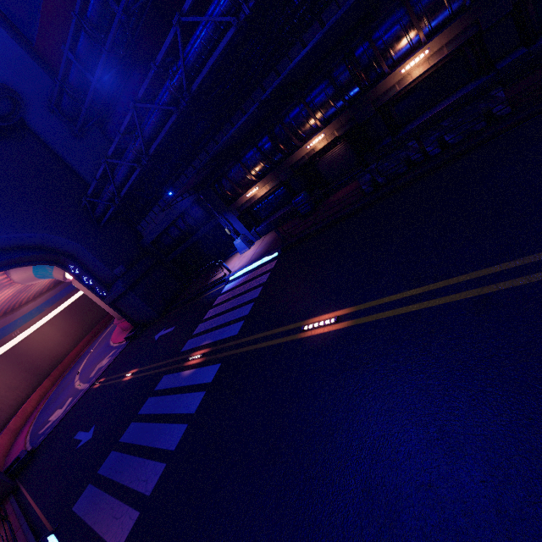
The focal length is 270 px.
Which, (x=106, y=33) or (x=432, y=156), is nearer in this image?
(x=432, y=156)

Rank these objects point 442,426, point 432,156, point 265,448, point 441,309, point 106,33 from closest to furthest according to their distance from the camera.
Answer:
1. point 442,426
2. point 441,309
3. point 265,448
4. point 432,156
5. point 106,33

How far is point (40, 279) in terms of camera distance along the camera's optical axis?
31.5 metres

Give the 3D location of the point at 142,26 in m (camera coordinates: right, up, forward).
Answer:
(-9.83, 18.72, 20.77)

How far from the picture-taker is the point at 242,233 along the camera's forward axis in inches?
775

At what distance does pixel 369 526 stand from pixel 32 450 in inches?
948

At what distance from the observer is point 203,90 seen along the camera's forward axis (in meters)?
14.4

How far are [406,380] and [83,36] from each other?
25.1m

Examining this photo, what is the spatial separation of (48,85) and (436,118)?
89.7ft

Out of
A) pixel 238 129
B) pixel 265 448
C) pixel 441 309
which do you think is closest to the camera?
pixel 441 309

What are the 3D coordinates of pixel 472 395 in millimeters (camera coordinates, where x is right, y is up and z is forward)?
(2853, -1772, 3844)

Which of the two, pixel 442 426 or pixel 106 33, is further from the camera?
pixel 106 33

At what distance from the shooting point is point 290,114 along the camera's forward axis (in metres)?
14.2

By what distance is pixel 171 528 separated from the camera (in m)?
5.67

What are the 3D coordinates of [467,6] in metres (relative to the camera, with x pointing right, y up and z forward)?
(7.14, 9.64, 9.87)

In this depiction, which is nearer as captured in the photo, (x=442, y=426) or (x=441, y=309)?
(x=442, y=426)

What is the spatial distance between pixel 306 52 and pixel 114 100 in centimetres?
1955

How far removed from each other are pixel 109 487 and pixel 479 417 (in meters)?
10.4

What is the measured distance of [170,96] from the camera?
1387 centimetres

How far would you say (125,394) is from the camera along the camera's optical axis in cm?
1427

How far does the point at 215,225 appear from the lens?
20719 mm

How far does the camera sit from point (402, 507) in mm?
3445

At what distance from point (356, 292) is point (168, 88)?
1381cm
